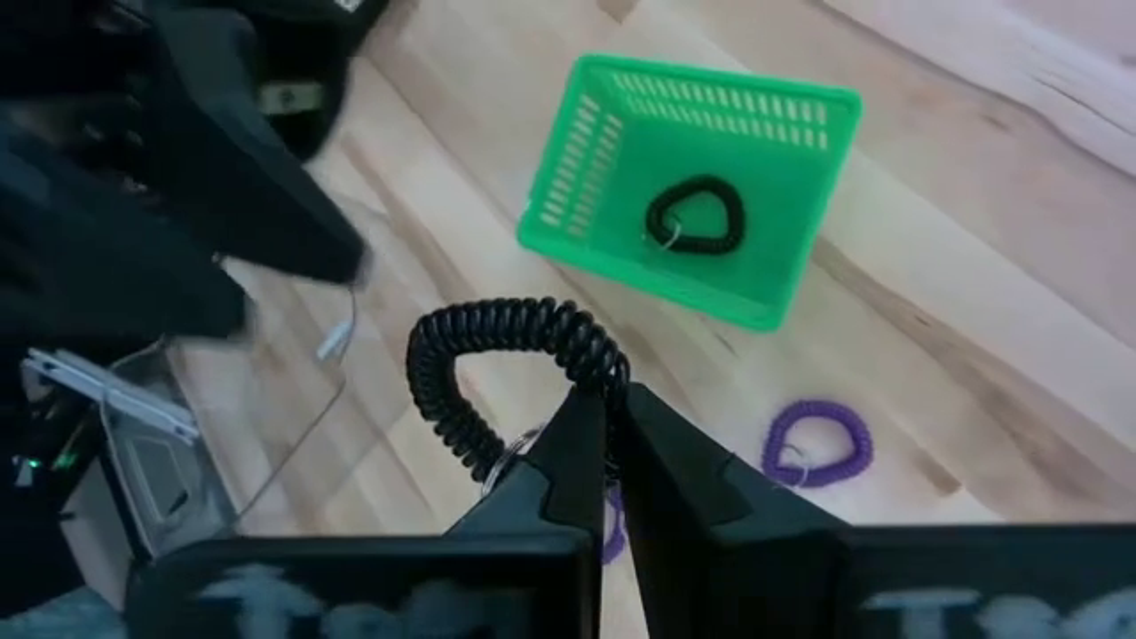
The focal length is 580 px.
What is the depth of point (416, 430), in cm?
42.6
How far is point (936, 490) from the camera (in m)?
0.27
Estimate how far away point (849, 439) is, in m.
0.29
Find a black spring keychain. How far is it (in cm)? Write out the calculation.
Location: (696, 213)
Opposite edges: (646, 215), (742, 215)
Size in the image = 742 - 646 = 96 px
True size ≈ 5.4 cm
Distance from the camera = focal length · true size / size in the image = 580 · 5.4 / 96 = 32.6 cm
